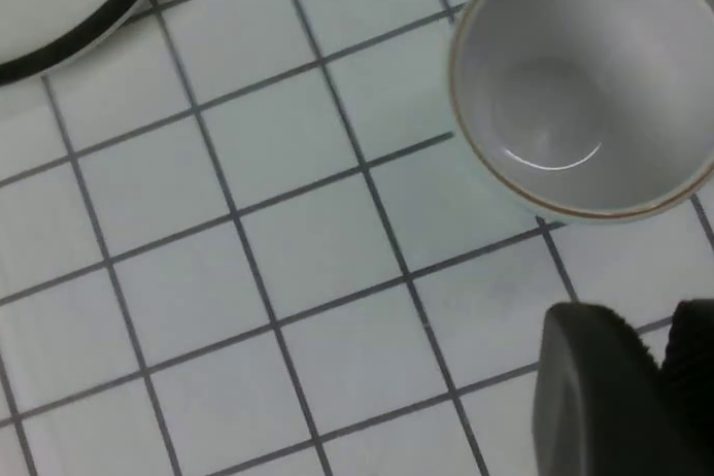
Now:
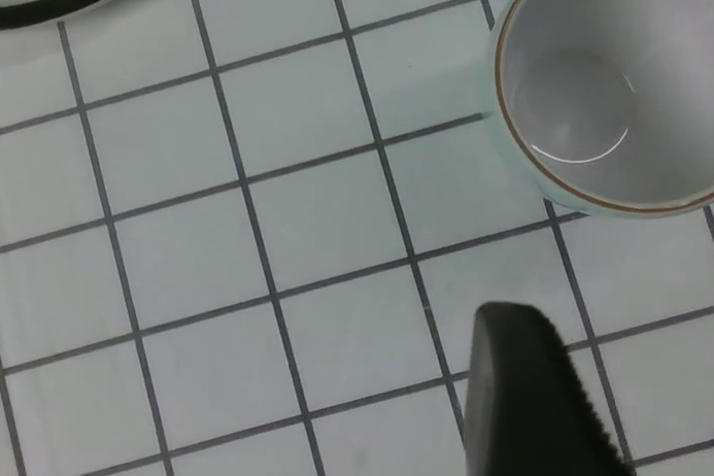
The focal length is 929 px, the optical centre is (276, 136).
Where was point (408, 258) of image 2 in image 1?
[403, 276]
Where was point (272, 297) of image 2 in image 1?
[273, 325]
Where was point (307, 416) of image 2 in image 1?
[318, 440]
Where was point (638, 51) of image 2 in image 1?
[604, 53]
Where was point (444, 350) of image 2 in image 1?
[448, 366]
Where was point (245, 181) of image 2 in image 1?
[236, 214]
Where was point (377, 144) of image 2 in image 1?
[362, 167]
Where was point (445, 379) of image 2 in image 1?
[451, 394]
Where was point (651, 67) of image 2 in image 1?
[619, 68]
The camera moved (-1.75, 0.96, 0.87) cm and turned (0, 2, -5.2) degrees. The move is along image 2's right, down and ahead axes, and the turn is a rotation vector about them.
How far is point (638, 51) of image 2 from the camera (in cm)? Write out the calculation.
Match in image 1: (604, 53)
Lens distortion: small
Corrected for the turn = (604, 53) rotated by (0, -2, 5.2) degrees = (574, 82)
Shift in x = 574 - 638 = -64 px
Pixels from centre = 574 - 276 = 298 px
Depth = (focal length * move right - pixels from centre * move ahead) / shift = (929 * (-1.75) - 298 * 0.87) / (-64) = (-1625.75 - 259.26) / (-64) = -1885.01 / (-64) = 29.5 cm
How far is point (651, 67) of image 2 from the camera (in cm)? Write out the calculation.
Match in image 1: (619, 68)
Lens distortion: small
Corrected for the turn = (619, 68) rotated by (0, -2, 5.2) degrees = (587, 98)
Shift in x = 587 - 651 = -64 px
Pixels from centre = 587 - 276 = 311 px
Depth = (focal length * move right - pixels from centre * move ahead) / shift = (929 * (-1.75) - 311 * 0.87) / (-64) = (-1625.75 - 270.57) / (-64) = -1896.32 / (-64) = 29.6 cm
